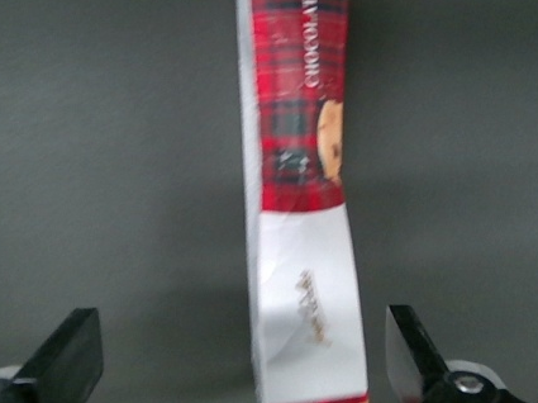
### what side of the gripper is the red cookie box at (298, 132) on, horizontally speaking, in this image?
Right

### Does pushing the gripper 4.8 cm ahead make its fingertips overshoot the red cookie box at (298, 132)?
Yes

